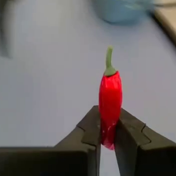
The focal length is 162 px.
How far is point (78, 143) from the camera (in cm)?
5.9
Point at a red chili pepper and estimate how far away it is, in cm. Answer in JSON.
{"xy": [110, 104], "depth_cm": 8.3}
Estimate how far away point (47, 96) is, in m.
0.282
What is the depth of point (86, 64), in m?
0.331
